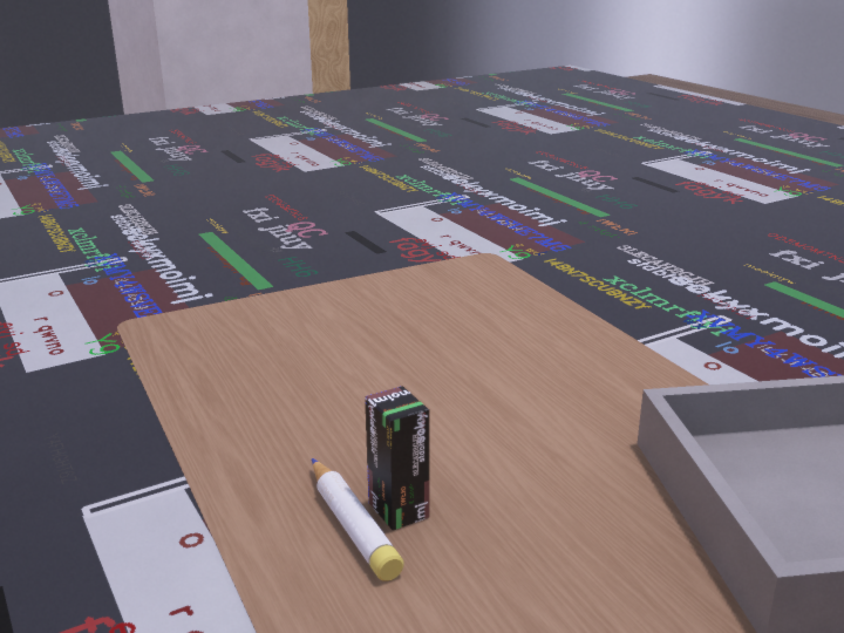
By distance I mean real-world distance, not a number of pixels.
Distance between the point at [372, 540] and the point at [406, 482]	1.1 inches
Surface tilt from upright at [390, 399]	90°
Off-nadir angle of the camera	65°
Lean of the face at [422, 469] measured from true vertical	0°
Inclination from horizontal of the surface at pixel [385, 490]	90°
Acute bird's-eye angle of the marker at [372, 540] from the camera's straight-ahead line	27°
